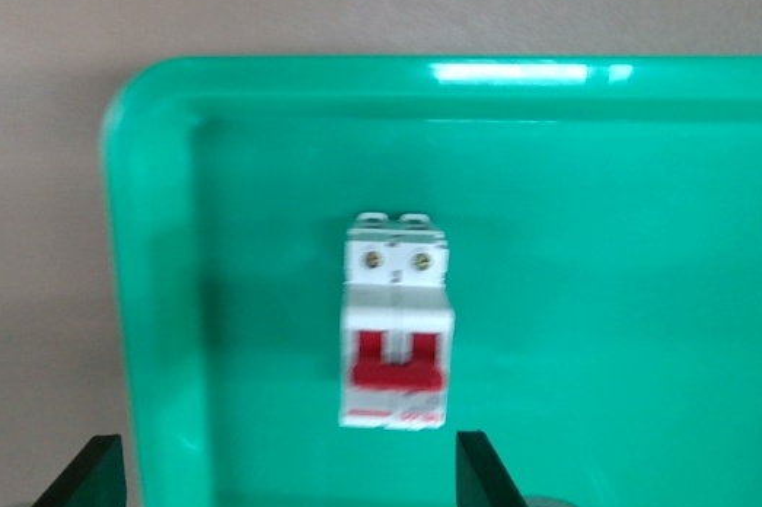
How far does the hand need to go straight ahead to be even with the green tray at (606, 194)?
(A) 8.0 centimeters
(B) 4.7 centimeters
A
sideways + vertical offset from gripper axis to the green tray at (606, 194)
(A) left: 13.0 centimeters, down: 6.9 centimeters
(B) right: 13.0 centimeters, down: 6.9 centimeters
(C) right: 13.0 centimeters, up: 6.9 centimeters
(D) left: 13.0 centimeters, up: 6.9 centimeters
C
